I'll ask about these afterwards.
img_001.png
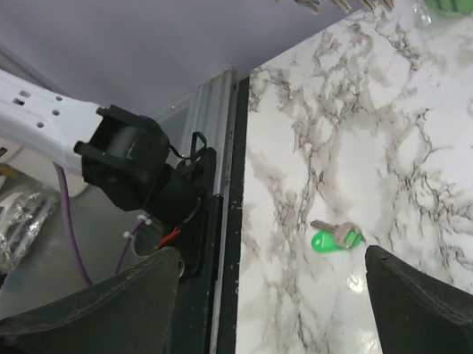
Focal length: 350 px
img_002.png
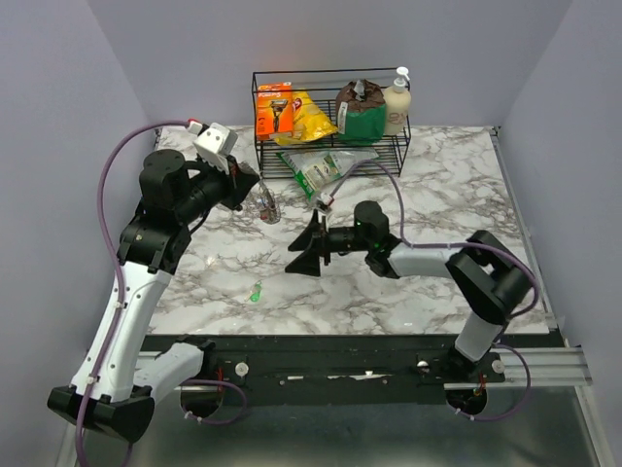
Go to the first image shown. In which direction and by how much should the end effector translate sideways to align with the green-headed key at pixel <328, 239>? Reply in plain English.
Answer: 4.8 centimetres to the right.
